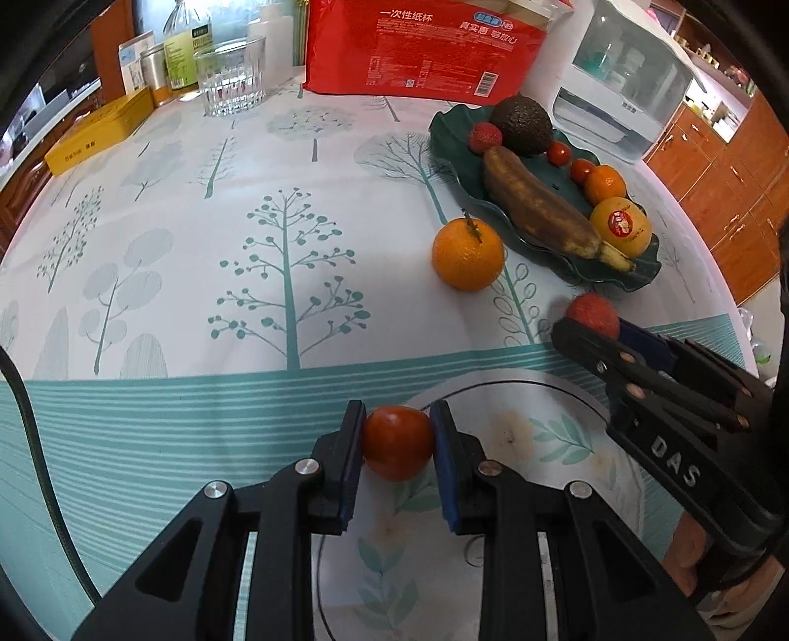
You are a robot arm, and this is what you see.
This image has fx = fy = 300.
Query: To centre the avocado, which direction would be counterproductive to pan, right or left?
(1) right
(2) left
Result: (2)
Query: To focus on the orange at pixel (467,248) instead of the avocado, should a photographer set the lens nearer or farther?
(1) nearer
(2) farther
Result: (1)
